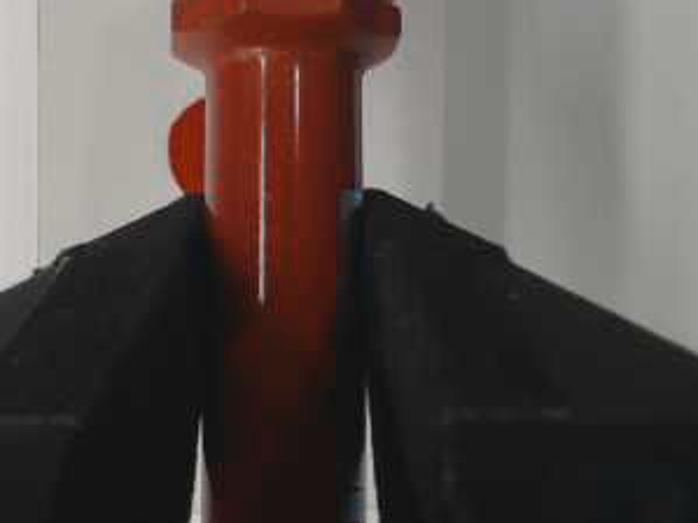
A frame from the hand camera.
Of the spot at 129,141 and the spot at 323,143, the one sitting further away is the spot at 129,141.
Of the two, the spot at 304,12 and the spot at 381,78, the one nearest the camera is the spot at 304,12.
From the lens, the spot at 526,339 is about 9.9 centimetres away.
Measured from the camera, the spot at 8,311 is 10.8 centimetres away.
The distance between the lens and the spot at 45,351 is 9.8 centimetres.
